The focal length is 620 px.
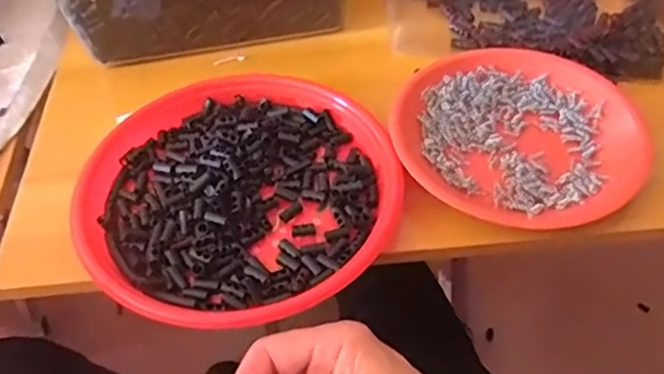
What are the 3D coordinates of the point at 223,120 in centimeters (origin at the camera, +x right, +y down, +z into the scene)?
(-9.1, -5.5, 51.6)

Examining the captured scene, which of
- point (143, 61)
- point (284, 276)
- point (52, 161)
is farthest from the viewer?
point (143, 61)

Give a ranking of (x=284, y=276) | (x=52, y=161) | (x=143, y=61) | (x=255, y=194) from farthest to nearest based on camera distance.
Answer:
(x=143, y=61) → (x=52, y=161) → (x=255, y=194) → (x=284, y=276)

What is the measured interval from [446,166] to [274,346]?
0.775 feet

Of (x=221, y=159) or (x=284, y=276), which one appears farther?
(x=221, y=159)

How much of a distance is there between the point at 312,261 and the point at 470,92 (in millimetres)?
212

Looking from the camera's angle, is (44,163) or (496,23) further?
(496,23)

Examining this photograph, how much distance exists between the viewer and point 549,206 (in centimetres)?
46.4

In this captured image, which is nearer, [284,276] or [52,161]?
[284,276]

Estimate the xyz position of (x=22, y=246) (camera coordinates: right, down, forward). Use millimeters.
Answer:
(-234, 45, 462)

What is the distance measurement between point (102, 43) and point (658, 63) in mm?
495

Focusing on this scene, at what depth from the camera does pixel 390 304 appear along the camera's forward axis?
60.6 centimetres

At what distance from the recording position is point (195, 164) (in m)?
0.481

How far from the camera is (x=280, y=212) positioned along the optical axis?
1.524ft

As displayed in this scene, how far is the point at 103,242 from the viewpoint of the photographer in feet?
1.458

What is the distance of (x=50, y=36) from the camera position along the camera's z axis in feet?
2.034

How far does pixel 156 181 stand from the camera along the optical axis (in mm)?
482

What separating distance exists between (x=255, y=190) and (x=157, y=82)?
0.184m

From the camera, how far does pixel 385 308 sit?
1.991 feet

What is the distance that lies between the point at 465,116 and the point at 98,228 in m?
0.306

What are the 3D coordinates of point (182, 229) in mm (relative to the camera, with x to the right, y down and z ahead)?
(-109, 31, 445)

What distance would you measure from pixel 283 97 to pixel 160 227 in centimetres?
15.8

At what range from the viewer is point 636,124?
1.602 ft
